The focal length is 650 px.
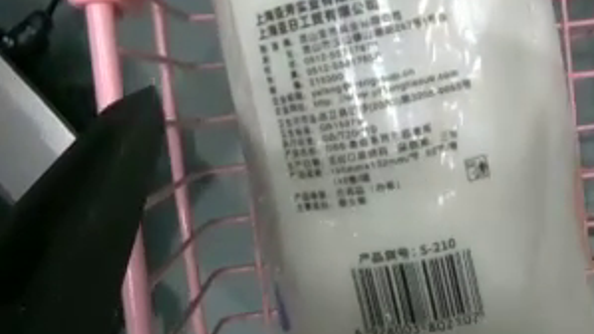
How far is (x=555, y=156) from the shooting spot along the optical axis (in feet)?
0.488

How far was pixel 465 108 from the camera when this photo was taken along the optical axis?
0.139 metres

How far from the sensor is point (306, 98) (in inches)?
5.76

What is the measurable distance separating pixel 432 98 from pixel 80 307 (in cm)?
8.1

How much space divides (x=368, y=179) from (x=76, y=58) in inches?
27.10

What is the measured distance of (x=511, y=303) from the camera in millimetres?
143

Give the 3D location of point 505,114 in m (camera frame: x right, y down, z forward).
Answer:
(0.047, -0.011, 0.141)

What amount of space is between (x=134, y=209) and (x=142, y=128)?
0.016m

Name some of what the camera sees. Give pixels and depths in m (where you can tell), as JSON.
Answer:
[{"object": "slick pack", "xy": [402, 233], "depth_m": 0.142}, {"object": "cart", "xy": [102, 72]}]

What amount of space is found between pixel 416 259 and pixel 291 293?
34mm

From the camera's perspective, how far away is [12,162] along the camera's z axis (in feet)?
2.187

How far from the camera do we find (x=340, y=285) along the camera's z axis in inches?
5.89

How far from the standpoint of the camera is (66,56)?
759 mm

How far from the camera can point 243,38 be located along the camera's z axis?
0.498 ft

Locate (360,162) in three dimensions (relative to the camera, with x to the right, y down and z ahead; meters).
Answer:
(0.014, -0.001, 0.143)
